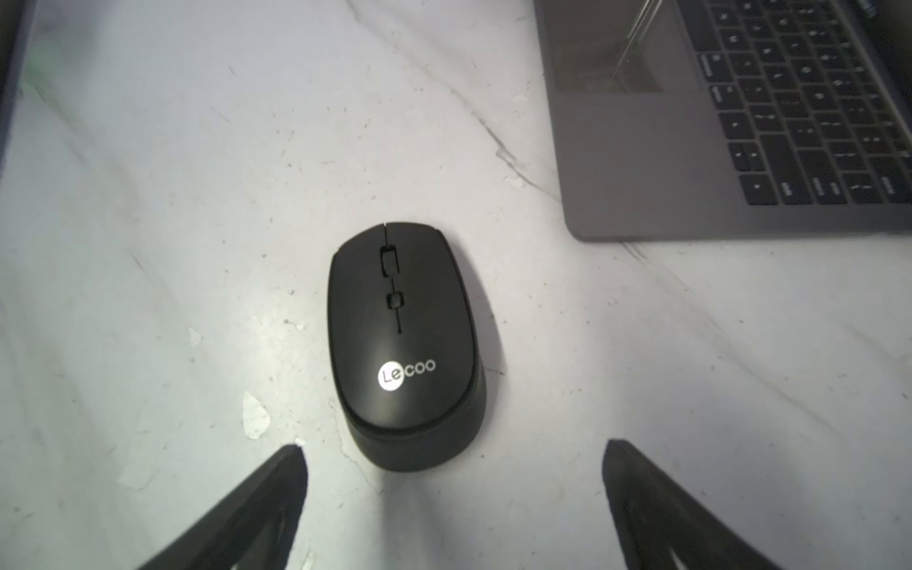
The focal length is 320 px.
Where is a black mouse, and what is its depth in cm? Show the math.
Position in the image: (403, 341)
Edge pixels: (331, 361), (475, 332)
Size in pixels = √((475 - 331)² + (361 - 332)²) = 147 px
Physical size ≈ 5.5 cm
Depth = focal length × physical size / size in pixels = 320 × 5.5 / 147 = 12.0 cm
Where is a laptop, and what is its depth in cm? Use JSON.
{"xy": [729, 111], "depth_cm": 18.2}
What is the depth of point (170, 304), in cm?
15.1
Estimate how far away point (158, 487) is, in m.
0.129
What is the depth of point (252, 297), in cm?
15.4
